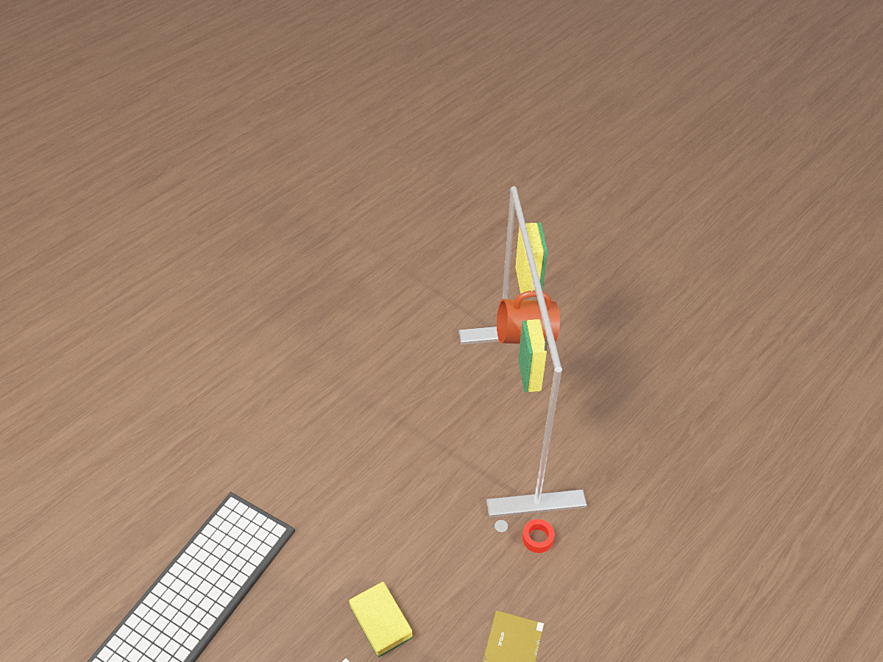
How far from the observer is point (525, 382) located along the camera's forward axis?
4.341 ft

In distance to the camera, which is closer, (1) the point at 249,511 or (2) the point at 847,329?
(1) the point at 249,511

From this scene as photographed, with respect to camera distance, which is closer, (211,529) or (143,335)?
(211,529)

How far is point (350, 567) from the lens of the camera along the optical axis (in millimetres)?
1402

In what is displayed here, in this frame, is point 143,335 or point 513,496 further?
point 143,335

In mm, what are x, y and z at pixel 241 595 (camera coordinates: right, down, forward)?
(-301, 399, 1359)

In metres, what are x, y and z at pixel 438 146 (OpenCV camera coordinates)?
(-0.008, -0.422, 2.065)

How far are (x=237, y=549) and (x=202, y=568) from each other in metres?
0.058

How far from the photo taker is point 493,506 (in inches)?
57.35

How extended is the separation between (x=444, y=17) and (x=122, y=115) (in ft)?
2.880

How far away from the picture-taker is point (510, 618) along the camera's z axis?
104.8 centimetres

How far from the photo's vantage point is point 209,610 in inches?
52.88

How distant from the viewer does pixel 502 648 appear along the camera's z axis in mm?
1026

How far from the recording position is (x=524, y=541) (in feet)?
4.661

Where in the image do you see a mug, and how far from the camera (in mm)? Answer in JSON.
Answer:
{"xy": [522, 312], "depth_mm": 1360}

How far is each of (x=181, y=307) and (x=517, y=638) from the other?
101.2cm

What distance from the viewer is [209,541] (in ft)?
4.633

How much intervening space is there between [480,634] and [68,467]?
74.5 cm
